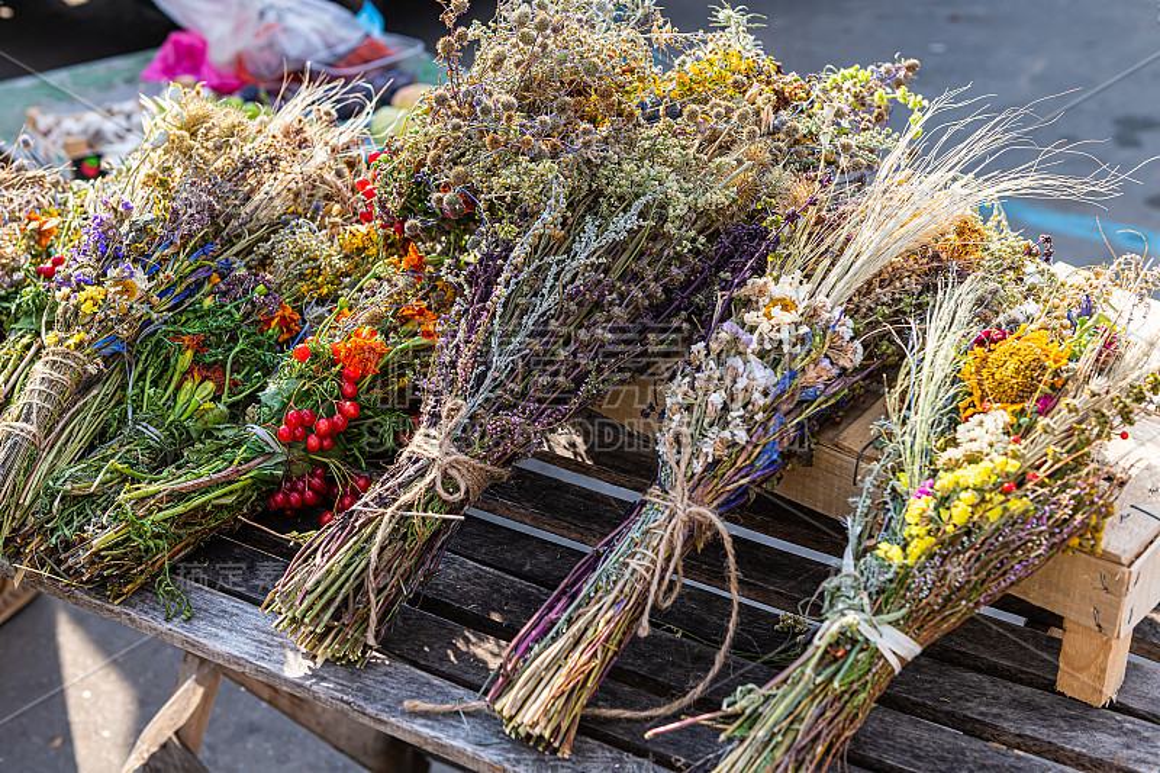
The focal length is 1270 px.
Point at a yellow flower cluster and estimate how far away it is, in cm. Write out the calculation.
Position in the image: (954, 506)
Endpoints: (877, 554), (1021, 464)
Span in the image = sqrt((1021 - 877)^2 + (554 - 464)^2) = 170 px
True span: about 9.3 cm
Depth = focal length * true span / span in the image = 1270 * 9.3 / 170 = 69.5 cm
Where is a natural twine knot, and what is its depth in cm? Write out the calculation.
Position in the image: (672, 573)
Endpoints: (672, 712), (686, 431)
Span in the image = sqrt((686 - 672)^2 + (712 - 431)^2) = 281 px
True span: about 16.7 cm
Depth = focal length * true span / span in the image = 1270 * 16.7 / 281 = 75.5 cm
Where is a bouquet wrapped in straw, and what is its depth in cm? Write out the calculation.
Position in the image: (760, 406)
Endpoints: (505, 725), (1004, 116)
Span in the image = sqrt((1004 - 505)^2 + (725 - 116)^2) = 787 px
True span: about 48.1 cm
Depth = focal length * true span / span in the image = 1270 * 48.1 / 787 = 77.6 cm
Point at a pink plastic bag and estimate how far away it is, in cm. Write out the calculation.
Position in the image: (189, 64)
Endpoints: (157, 52), (241, 81)
Span in the image = sqrt((241 - 157)^2 + (81 - 52)^2) = 89 px
True span: about 13.1 cm
Depth = focal length * true span / span in the image = 1270 * 13.1 / 89 = 186.9 cm
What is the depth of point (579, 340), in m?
0.815
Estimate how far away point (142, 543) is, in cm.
81.9
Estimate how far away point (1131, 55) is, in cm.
224.4
